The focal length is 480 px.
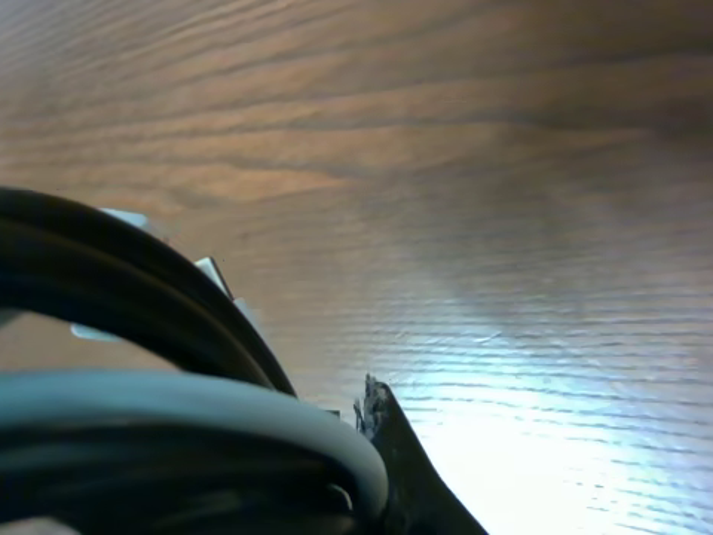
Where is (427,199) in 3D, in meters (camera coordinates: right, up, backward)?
(0.026, 0.026, -0.187)

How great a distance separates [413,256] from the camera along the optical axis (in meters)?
0.19

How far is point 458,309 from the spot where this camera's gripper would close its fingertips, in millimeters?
104

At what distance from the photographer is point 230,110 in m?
0.22

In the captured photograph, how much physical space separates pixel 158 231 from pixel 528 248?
0.18 meters

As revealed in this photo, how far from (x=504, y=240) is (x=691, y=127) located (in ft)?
0.20

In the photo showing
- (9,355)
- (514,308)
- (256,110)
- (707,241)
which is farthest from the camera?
(9,355)

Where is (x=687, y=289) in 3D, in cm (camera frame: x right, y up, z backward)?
(10.0, -0.7, -15.5)

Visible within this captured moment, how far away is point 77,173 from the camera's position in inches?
10.96

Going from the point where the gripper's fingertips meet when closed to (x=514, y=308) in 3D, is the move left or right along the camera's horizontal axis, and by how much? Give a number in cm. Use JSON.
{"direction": "right", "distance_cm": 6.4}

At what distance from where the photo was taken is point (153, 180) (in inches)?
9.85

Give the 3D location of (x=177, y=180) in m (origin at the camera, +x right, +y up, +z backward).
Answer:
(-0.093, 0.045, -0.242)

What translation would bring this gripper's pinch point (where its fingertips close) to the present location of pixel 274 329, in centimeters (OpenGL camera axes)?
(-3.0, 0.6, -12.9)

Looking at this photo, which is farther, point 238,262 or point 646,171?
point 238,262

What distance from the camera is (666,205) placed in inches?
6.11

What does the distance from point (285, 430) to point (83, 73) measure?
28.3 centimetres

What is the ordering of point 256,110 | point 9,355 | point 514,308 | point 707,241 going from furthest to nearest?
1. point 9,355
2. point 256,110
3. point 514,308
4. point 707,241

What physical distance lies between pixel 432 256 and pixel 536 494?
0.09m

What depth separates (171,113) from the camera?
241 millimetres

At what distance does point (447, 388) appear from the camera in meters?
0.19

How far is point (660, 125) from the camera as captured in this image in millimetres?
154

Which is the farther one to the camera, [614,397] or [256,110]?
[256,110]

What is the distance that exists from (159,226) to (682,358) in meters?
0.23

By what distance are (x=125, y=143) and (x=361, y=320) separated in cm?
16.9

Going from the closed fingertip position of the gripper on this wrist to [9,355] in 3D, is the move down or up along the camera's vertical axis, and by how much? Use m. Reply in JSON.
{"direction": "down", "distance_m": 0.031}

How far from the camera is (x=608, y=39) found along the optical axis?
15.8 centimetres

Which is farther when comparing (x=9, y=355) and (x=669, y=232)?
(x=9, y=355)
